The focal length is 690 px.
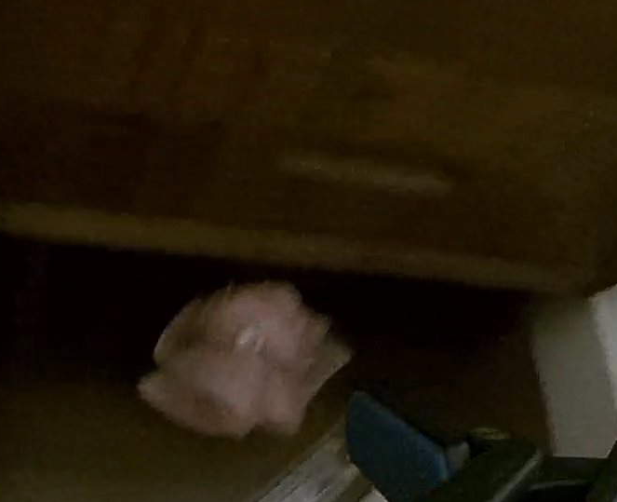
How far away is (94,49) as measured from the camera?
10.71 inches

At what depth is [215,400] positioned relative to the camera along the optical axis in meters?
0.46

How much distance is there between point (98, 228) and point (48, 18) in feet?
0.48

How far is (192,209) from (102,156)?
62 millimetres

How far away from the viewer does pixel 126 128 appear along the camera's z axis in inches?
12.39

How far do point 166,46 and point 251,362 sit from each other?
247 millimetres

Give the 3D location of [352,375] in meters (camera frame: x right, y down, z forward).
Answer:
(0.036, 0.096, 0.537)

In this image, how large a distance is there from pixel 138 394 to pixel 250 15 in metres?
0.30

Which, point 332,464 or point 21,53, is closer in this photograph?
point 21,53

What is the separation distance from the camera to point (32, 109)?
0.966 feet

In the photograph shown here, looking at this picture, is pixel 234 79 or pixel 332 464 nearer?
pixel 234 79

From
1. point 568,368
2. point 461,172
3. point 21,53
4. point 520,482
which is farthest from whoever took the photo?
point 568,368

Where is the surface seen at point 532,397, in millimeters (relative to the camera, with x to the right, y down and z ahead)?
(205, 128, 594)

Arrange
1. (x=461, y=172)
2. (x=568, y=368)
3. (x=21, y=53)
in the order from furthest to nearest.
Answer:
(x=568, y=368)
(x=461, y=172)
(x=21, y=53)

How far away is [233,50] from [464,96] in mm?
113

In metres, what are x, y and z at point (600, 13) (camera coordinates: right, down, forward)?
(0.136, -0.102, 0.282)

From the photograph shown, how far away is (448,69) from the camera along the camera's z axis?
304mm

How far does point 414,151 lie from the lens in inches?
13.76

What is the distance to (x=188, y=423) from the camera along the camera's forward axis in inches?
18.32

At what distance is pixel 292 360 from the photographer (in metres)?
0.48

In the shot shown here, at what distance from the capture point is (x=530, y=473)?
0.307 feet

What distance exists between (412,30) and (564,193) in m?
0.16
